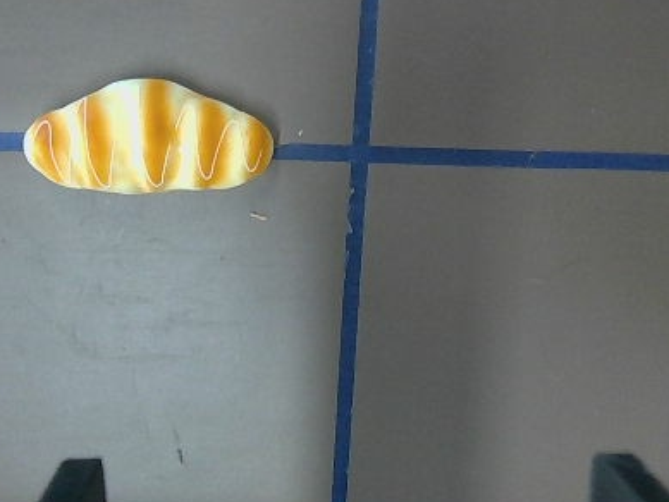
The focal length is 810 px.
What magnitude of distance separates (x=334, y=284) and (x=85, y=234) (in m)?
0.15

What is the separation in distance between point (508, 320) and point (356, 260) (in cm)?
10.0

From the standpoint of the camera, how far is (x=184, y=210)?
468 millimetres

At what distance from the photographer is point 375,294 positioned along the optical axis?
1.598 feet

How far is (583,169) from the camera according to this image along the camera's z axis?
1.566ft

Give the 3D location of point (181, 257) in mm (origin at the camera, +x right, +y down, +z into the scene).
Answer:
(-91, 4, 474)

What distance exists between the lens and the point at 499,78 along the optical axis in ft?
1.52

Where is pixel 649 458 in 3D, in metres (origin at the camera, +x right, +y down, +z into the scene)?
(0.201, 0.133, 0.523)

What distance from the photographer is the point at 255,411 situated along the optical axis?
0.50 metres

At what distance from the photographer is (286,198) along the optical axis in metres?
0.47

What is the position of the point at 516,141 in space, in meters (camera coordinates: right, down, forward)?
(0.104, -0.063, 0.471)

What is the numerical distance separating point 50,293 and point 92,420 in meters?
0.09

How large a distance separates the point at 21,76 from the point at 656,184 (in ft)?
1.21

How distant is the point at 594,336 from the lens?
19.73 inches

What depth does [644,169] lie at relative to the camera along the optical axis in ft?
1.57

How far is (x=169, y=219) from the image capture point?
469mm

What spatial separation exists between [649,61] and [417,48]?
131 millimetres

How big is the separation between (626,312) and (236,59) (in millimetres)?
278
